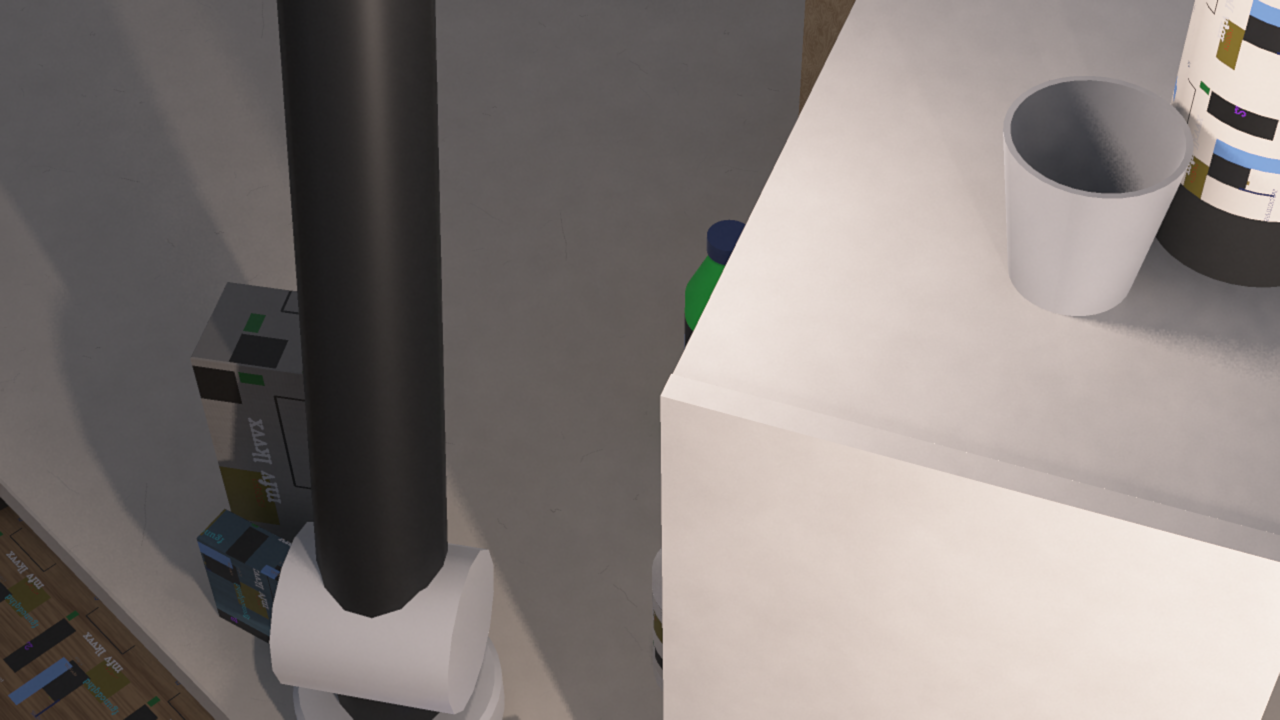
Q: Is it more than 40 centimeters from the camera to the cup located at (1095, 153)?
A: yes
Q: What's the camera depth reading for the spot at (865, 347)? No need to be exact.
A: 85 centimeters
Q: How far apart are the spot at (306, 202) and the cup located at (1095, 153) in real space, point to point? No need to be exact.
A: 39 centimeters
